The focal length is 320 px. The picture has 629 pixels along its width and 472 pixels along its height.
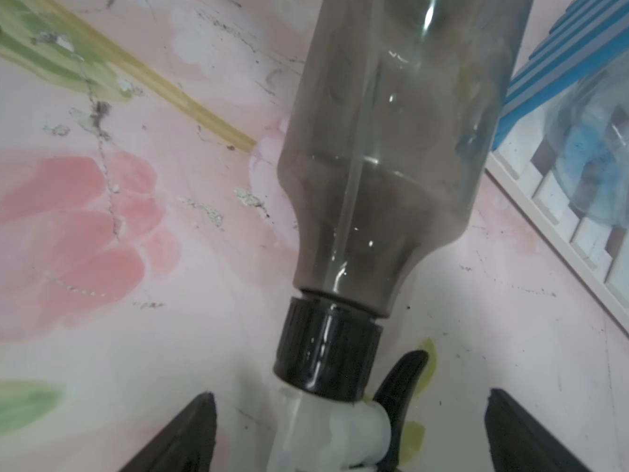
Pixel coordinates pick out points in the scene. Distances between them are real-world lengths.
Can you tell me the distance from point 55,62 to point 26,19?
20 mm

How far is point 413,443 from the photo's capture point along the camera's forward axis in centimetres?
13.4

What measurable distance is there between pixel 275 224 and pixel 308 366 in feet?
0.213

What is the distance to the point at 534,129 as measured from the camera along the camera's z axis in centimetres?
17.0

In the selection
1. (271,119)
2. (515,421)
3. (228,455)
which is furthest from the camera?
(271,119)

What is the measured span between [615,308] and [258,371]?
19.9 centimetres

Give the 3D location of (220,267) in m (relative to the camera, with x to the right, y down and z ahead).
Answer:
(-0.037, 0.011, 0.131)

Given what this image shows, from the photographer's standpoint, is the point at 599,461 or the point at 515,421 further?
the point at 599,461

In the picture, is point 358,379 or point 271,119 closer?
point 358,379

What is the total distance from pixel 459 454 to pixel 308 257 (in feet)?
0.380

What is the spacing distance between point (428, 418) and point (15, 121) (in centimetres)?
19.6

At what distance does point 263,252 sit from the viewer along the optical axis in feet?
0.447

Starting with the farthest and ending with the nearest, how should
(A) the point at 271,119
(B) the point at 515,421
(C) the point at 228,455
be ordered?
1. (A) the point at 271,119
2. (C) the point at 228,455
3. (B) the point at 515,421

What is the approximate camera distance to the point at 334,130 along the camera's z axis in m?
0.089

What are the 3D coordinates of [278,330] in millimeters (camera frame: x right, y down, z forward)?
(-14, 35, 131)

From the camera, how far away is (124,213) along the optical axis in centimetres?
12.7

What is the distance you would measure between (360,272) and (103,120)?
0.116m

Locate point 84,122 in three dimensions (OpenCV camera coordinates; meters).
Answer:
(-0.087, -0.041, 0.130)

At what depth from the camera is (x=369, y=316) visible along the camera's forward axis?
0.307ft

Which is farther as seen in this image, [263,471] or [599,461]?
[599,461]

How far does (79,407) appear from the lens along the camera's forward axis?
0.112m

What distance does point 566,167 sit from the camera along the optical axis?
161 mm

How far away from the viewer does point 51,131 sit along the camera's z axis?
127 millimetres
